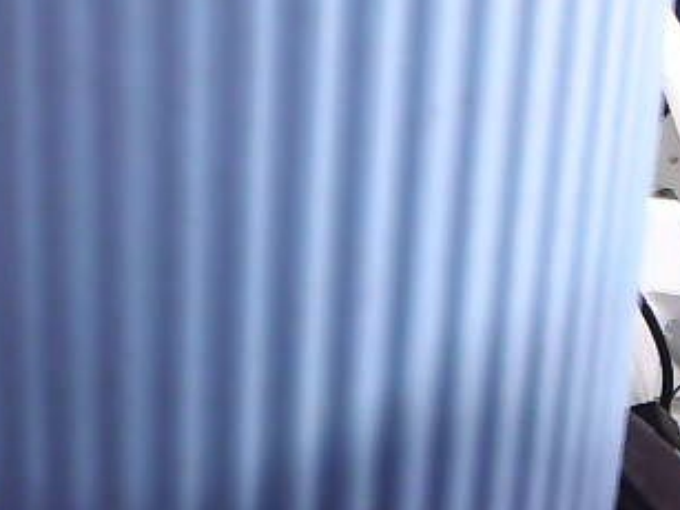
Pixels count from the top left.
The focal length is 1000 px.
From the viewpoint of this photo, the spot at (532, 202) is 6.9 centimetres away.
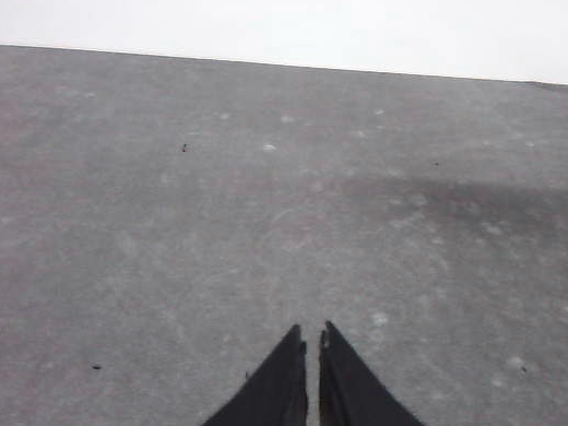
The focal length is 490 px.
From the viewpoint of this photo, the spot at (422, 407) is 23.8 centimetres away.
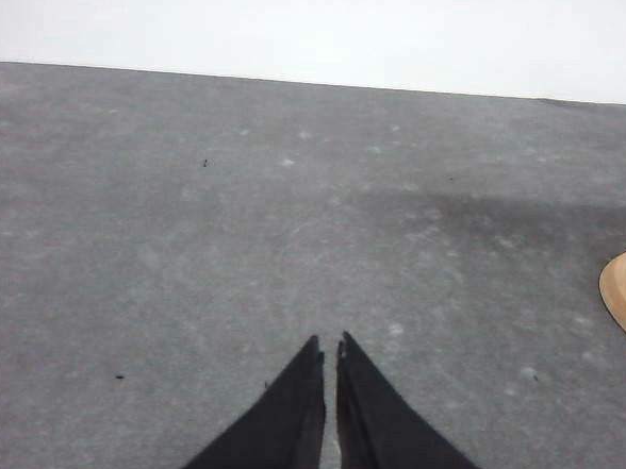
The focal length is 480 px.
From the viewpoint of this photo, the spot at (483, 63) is 68.8 centimetres away.
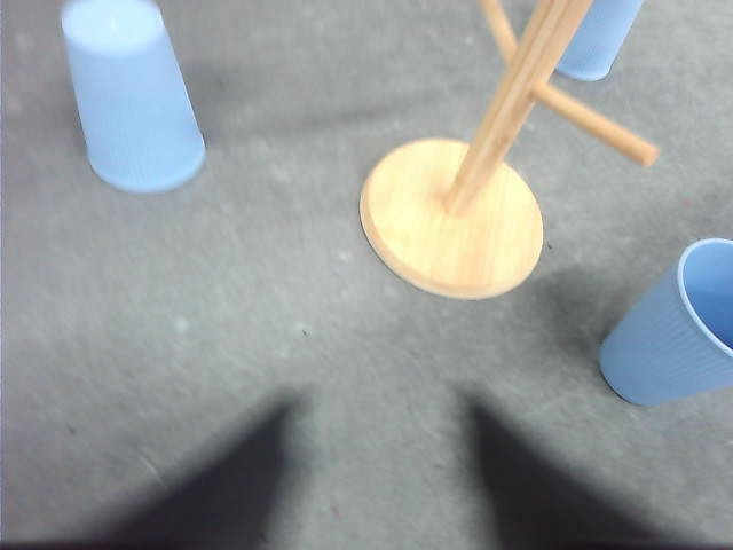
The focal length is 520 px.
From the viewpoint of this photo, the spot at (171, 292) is 35.5 centimetres away.
